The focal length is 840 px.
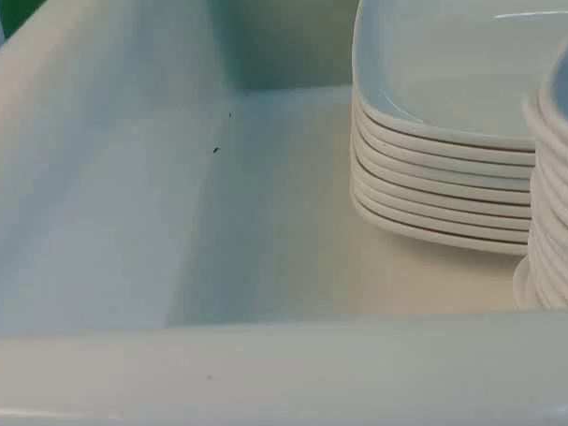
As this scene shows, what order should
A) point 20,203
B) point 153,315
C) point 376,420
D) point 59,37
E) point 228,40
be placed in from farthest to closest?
point 228,40 → point 153,315 → point 59,37 → point 20,203 → point 376,420

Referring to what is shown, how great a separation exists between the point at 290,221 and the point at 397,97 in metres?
0.107

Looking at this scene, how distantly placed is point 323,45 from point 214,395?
0.484 m

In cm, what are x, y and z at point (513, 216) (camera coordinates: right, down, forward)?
(10.3, 0.2, 37.4)

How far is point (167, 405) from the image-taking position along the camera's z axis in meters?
0.144

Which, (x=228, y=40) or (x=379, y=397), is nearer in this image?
(x=379, y=397)

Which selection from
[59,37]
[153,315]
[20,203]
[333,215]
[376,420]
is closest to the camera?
[376,420]

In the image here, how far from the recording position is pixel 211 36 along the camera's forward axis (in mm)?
572

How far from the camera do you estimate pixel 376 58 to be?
16.61 inches

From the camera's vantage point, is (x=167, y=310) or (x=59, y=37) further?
(x=167, y=310)

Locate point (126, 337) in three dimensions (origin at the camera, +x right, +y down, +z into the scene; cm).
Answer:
(-2.9, 2.3, 16.0)

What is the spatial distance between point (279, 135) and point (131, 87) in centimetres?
18.2

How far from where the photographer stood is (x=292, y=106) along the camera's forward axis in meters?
0.598

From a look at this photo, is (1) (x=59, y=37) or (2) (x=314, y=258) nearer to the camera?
(1) (x=59, y=37)

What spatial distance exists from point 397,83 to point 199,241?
13.6 cm

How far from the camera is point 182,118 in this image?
0.476 meters

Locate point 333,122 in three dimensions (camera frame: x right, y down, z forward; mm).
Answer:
(33, -61, 567)

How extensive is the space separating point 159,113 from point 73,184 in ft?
0.417

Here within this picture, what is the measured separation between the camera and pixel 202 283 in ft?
1.387

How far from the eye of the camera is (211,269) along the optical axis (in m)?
0.434

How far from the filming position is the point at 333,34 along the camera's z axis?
1.966 feet

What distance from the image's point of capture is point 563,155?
22.4 cm

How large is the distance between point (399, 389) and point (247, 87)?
500 mm
